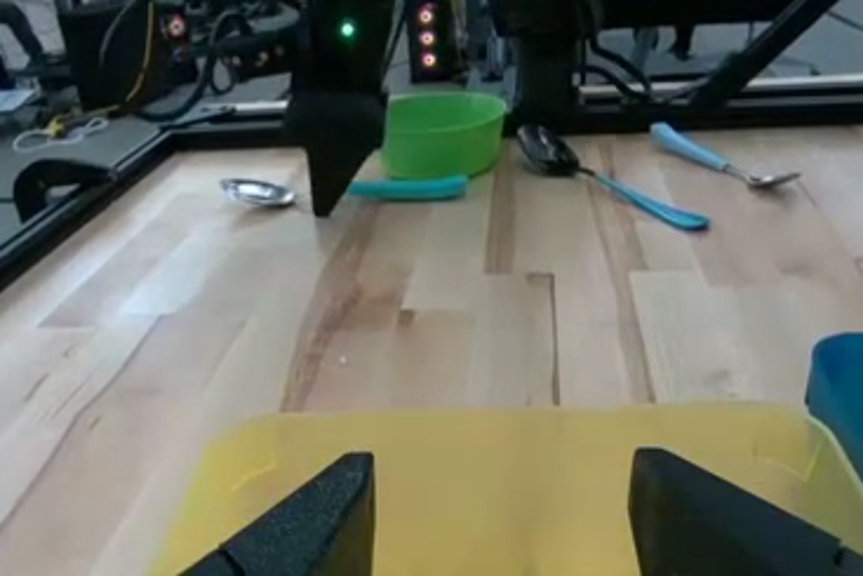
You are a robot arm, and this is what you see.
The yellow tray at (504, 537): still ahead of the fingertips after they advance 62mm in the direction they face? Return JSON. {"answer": true}
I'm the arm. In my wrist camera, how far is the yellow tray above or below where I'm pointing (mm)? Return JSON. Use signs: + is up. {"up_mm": -101}
